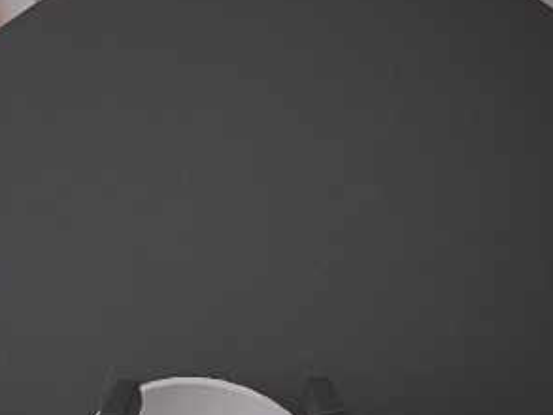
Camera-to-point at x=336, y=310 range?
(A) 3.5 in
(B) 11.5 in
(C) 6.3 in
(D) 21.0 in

C

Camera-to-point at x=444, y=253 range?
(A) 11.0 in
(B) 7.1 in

B

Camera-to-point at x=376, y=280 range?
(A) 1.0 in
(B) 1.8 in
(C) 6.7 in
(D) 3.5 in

C

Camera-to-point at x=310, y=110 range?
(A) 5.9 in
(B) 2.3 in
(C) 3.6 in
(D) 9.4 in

D

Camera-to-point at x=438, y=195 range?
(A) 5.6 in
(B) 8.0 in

B

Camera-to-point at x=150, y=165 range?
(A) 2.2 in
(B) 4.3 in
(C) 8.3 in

C

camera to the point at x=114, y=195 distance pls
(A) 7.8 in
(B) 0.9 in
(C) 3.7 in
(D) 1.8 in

A

